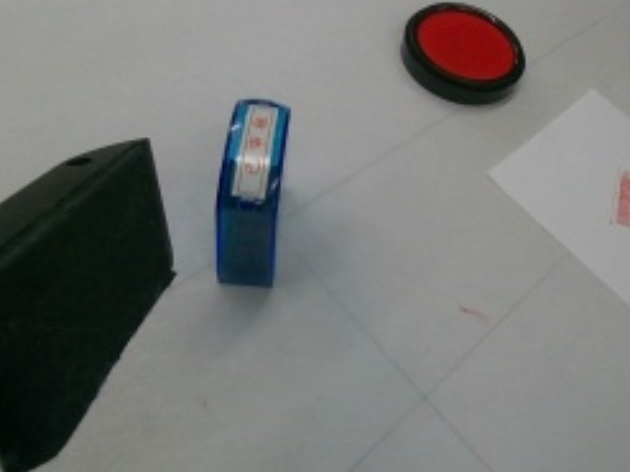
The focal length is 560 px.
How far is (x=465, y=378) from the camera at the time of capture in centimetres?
20.8

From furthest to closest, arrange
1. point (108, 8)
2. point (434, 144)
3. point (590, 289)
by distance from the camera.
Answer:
point (108, 8), point (434, 144), point (590, 289)

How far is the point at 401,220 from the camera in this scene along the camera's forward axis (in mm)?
241

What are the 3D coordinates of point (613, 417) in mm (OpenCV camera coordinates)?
(117, 72, 205)

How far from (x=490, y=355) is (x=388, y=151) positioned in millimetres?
105

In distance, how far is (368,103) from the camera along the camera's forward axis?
10.83 inches

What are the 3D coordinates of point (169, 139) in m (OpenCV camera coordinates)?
(-0.062, -0.042, 0.251)

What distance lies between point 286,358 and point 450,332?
0.212ft

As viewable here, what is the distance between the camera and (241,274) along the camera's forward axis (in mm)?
212

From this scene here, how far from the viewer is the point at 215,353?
0.20 m

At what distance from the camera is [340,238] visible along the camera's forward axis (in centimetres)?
23.4

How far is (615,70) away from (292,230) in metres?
0.23

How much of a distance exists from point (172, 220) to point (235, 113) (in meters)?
0.06

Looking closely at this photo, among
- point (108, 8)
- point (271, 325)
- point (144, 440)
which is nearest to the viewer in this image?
point (144, 440)

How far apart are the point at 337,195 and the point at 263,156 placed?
6.8 cm

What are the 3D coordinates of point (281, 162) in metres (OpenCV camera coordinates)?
(-0.010, -0.024, 0.184)

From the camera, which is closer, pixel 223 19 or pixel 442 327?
pixel 442 327

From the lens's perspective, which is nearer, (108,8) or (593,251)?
(593,251)

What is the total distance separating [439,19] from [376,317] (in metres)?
0.18

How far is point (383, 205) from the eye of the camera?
24.4 cm

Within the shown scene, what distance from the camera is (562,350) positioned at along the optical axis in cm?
21.7

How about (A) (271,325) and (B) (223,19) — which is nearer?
(A) (271,325)

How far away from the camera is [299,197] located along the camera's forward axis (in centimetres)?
24.2
